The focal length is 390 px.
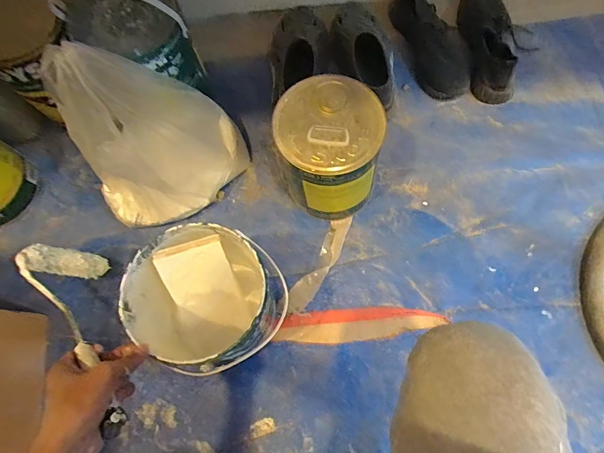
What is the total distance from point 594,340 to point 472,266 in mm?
228

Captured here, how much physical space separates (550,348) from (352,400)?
0.341m

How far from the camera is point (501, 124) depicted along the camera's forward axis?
75.0cm

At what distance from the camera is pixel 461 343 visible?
29.6 centimetres

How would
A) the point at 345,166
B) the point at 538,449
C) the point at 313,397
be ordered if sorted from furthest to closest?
the point at 313,397 → the point at 345,166 → the point at 538,449

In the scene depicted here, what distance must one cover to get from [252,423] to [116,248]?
375 millimetres

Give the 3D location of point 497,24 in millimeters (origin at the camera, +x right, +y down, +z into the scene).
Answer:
(397, -409, 756)

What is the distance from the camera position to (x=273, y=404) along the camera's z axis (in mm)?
640

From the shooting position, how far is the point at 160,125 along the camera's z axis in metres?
0.632

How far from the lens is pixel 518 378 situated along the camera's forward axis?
0.900 feet

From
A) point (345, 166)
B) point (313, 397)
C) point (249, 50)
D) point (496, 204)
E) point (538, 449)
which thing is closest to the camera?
point (538, 449)

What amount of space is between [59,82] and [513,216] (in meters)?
0.734

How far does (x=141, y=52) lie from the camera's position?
0.638 meters

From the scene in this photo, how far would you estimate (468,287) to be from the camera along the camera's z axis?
0.664 meters

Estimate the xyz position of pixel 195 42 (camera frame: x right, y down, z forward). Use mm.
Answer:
(-192, -338, 741)

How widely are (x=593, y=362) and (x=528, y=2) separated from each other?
0.796 m

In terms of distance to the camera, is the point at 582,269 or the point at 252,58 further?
the point at 252,58

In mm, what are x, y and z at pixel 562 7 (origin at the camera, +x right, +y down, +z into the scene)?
(605, -509, 852)

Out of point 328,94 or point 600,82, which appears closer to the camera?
point 328,94

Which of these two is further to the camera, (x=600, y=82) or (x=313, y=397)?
(x=600, y=82)

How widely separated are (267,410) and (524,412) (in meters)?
0.463

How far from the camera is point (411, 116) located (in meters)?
0.776

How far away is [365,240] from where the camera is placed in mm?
712
